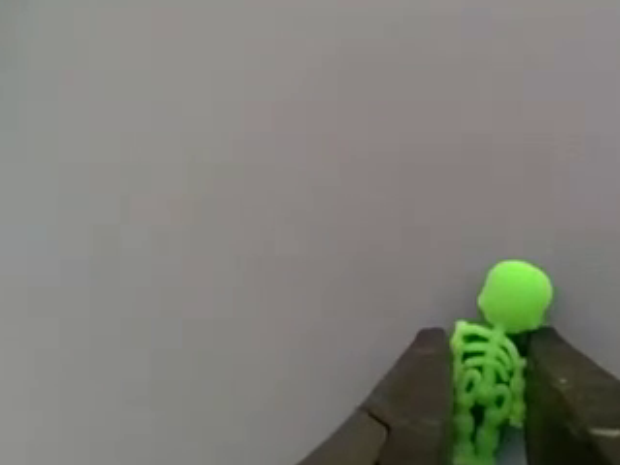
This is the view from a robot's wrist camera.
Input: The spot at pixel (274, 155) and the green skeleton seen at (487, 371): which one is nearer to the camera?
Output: The green skeleton seen at (487, 371).
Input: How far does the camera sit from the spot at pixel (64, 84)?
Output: 13.4 cm.
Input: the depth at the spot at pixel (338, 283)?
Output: 11.2 cm.
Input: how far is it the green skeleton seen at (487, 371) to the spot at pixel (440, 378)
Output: 1.5 cm.
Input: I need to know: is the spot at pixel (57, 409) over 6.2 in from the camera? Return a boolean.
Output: False
